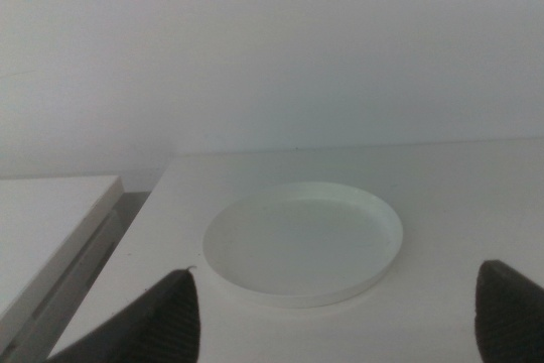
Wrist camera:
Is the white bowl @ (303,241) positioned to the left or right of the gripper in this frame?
I'd say left.

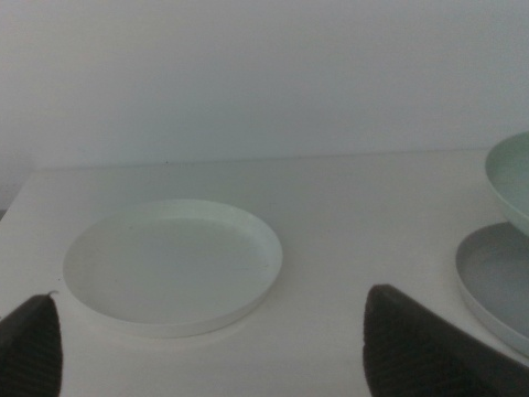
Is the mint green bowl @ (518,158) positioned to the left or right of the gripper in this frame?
I'd say right.

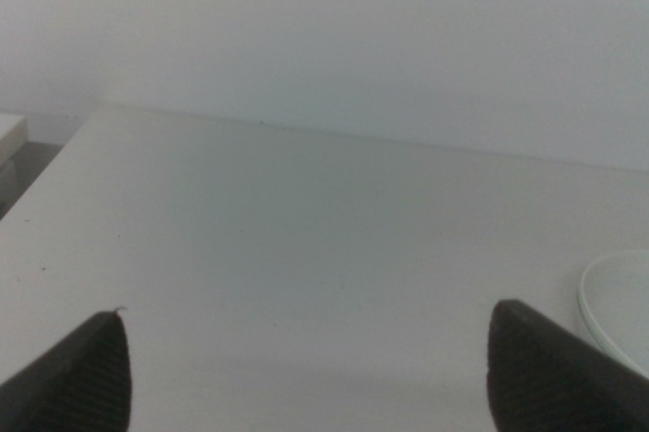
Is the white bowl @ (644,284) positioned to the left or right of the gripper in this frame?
I'd say right.

